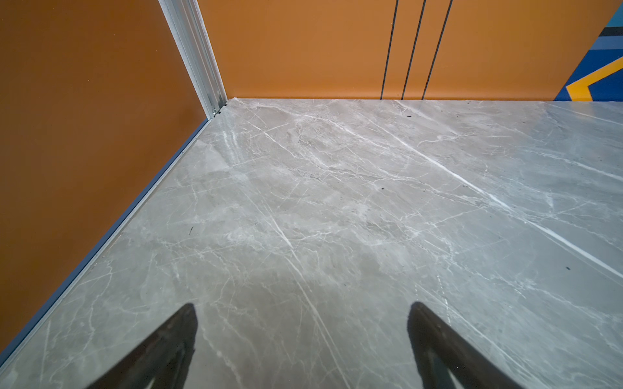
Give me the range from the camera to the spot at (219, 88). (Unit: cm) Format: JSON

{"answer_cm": 46.5}

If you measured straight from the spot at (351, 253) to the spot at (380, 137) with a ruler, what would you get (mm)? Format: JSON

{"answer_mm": 183}

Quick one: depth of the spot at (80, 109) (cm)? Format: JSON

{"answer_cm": 24.4}

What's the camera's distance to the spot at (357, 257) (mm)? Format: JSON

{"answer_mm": 196}

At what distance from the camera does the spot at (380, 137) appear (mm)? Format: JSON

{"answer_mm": 314}

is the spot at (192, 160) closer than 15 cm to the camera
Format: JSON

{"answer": false}

